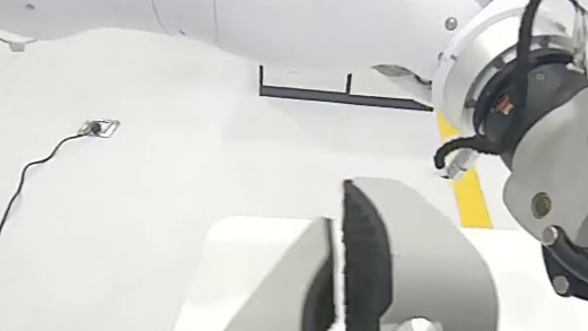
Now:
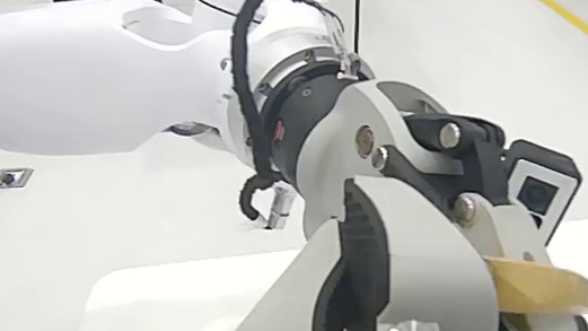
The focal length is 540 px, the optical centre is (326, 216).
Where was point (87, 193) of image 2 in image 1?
[165, 154]
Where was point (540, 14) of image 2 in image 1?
out of view
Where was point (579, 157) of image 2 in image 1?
out of view
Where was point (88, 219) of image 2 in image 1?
[164, 178]
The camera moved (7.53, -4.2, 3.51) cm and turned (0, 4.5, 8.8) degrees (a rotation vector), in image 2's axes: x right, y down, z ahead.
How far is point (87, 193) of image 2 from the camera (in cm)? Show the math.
Same point in image 1: (165, 154)
Lens distortion: too large to triangulate
Depth by eye ≈ 185.8 cm
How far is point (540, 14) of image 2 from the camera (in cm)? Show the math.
Same point in image 1: out of view, so can't triangulate
Depth by eye ≈ 329.0 cm
